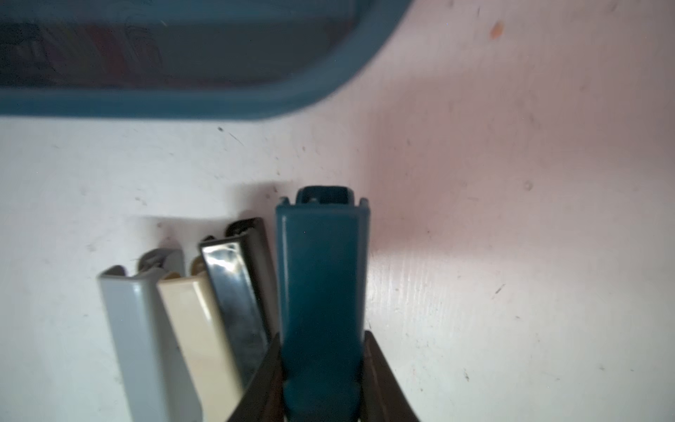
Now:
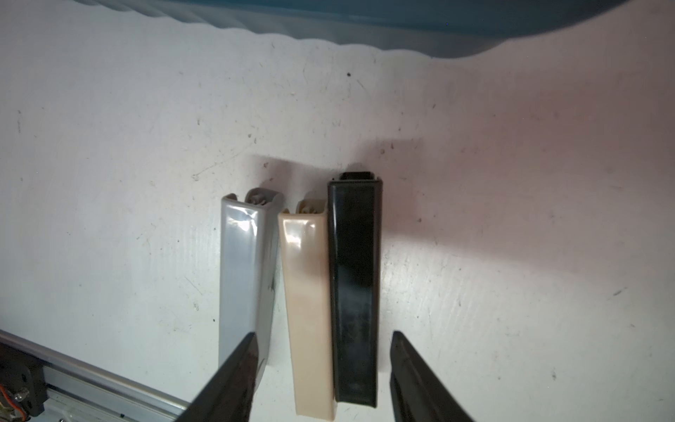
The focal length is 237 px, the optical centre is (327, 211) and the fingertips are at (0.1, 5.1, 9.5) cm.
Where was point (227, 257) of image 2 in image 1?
[119, 333]
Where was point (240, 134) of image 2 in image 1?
[128, 199]
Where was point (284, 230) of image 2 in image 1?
[167, 297]
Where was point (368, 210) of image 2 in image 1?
[244, 263]
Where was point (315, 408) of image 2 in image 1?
out of view
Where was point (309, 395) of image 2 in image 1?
out of view
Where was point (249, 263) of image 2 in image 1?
[142, 335]
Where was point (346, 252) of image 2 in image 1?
[233, 306]
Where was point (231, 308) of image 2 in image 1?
[135, 383]
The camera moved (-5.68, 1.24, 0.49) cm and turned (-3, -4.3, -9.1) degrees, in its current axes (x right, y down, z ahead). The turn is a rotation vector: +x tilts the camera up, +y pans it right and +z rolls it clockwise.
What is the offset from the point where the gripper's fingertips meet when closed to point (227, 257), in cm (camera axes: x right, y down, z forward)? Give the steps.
Same point in image 1: (119, 333)
Lens distortion: small
With the camera's turn undone = (119, 333) rotated by (3, 4.3, 9.1) degrees = (138, 281)
Parallax in x = 138 - 227 = -89 px
Pixels from centre = 138 - 327 = -189 px
Depth = (focal length * move right - pixels from centre * move ahead) / parallax = (237 * (-5.68) - (-189) * 0.49) / (-89) = (-1346.16 - (-92.61)) / (-89) = -1253.55 / (-89) = 14.1 cm
Right of the camera ~ -6.0 cm
Down from the camera ~ 2.6 cm
From the fingertips = (right, down, depth) - fingertips = (-6.0, 2.6, 14.1) - (0.1, 5.1, 9.5) = (-6.1, -2.5, 4.6) cm
Would closing now pinch that exact spot? no
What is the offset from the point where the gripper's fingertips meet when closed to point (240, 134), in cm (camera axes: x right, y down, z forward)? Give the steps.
Same point in image 1: (128, 199)
Lens distortion: small
With the camera's turn undone = (128, 199) rotated by (3, 4.3, 9.1) degrees = (160, 159)
Parallax in x = 160 - 240 = -80 px
Pixels from centre = 160 - 327 = -167 px
Depth = (focal length * move right - pixels from centre * move ahead) / parallax = (237 * (-5.68) - (-167) * 0.49) / (-80) = (-1346.16 - (-81.83)) / (-80) = -1264.33 / (-80) = 15.8 cm
Right of the camera ~ -5.9 cm
Down from the camera ~ -4.8 cm
From the fingertips = (right, down, depth) - fingertips = (-5.9, -4.8, 15.8) - (0.1, 5.1, 9.5) = (-6.0, -9.9, 6.3) cm
Would closing now pinch that exact spot? no
